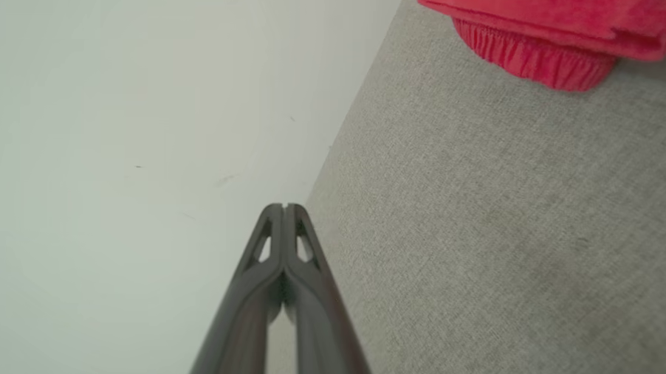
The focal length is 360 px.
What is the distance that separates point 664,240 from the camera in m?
0.14

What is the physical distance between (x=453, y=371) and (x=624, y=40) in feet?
0.53

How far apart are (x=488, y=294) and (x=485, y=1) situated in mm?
134

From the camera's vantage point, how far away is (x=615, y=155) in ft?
0.51

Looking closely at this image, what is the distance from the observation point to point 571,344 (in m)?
0.15

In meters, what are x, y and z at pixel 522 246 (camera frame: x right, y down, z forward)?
(0.086, 0.027, 0.181)

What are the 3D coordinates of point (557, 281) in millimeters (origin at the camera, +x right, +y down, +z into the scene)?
(92, 39, 164)

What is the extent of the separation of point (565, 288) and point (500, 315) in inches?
1.30

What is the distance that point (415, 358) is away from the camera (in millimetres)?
223

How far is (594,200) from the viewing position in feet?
0.52

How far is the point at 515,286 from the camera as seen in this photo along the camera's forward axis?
0.18m

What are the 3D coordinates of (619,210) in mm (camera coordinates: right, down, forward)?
(108, 9, 150)

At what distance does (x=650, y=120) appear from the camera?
0.15 meters

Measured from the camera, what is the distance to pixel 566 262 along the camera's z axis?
162mm

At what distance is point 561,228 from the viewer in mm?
168

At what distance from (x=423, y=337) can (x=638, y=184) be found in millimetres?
130
